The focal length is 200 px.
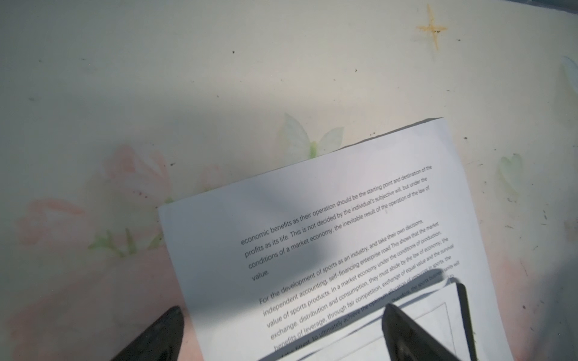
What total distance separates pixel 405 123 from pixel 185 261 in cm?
16.7

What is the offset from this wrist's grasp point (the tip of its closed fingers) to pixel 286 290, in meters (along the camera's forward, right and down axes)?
(0.019, 0.003, -0.001)

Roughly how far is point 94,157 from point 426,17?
241mm

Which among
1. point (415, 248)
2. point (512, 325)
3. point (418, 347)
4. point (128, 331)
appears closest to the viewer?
point (418, 347)

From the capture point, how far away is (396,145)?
14.3 cm

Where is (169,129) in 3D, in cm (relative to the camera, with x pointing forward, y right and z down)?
(10.1, -5.6, -3.1)

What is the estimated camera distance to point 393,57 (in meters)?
0.148

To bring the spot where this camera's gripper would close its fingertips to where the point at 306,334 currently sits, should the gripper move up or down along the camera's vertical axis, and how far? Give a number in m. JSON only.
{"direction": "down", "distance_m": 0.024}

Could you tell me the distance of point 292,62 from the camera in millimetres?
123

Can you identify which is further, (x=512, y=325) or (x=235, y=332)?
(x=512, y=325)

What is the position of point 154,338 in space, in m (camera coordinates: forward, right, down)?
(0.073, -0.046, 0.048)

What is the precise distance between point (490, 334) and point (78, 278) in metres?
0.278

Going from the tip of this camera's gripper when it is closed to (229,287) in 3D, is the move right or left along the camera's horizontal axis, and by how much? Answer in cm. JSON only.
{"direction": "left", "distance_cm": 2.6}

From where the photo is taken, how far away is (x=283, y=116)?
0.392ft

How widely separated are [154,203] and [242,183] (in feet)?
0.140

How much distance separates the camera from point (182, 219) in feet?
0.329

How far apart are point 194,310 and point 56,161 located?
0.287ft

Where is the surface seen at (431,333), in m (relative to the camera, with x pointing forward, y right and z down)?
(0.143, 0.107, 0.092)

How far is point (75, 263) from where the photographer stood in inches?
3.42

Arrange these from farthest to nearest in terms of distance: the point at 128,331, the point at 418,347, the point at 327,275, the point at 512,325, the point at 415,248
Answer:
the point at 512,325 > the point at 415,248 > the point at 327,275 > the point at 128,331 > the point at 418,347

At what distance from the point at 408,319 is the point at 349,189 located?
0.071 m

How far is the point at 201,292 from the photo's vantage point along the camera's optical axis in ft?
0.330

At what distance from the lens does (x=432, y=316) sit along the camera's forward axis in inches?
5.69

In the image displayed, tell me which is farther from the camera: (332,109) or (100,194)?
(332,109)

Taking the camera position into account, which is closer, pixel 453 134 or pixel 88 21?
pixel 88 21

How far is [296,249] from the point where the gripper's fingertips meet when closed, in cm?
3.3

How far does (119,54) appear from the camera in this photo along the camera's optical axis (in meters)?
0.096
